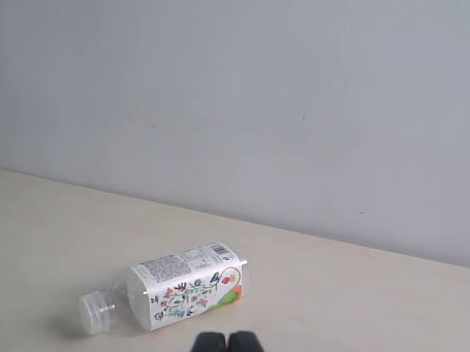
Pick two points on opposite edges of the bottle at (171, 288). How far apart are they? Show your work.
Physical size ~ 18.3 cm
Edges: (80, 319), (246, 263)
Size in pixels = sqrt((246 - 80)**2 + (319 - 263)**2) = 175 px
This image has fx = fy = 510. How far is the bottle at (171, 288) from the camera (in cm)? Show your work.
Depth = focal length * physical size / size in pixels = 510 * 18.3 / 175 = 53.3 cm
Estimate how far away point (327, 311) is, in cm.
57.4
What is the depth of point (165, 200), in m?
0.841
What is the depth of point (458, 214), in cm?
64.9
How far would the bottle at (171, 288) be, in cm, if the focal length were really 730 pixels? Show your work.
Depth = focal length * physical size / size in pixels = 730 * 18.3 / 175 = 76.3 cm
